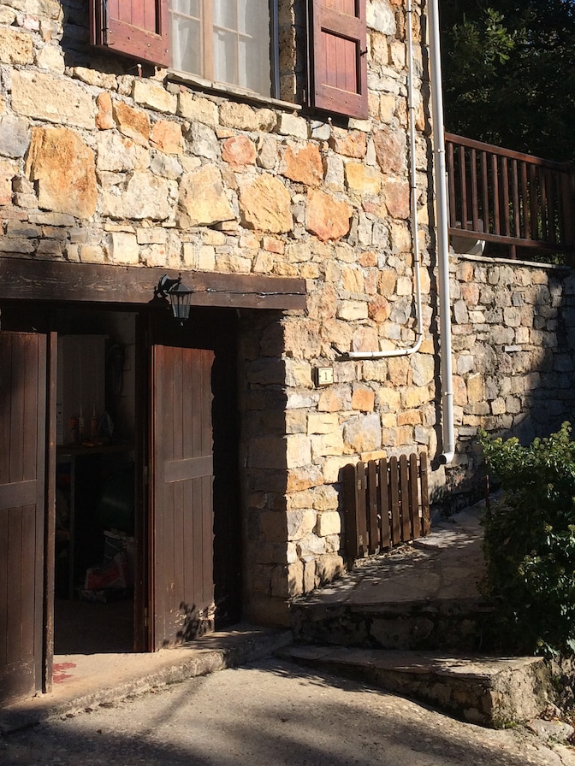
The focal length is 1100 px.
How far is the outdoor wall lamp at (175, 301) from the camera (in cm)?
571.1
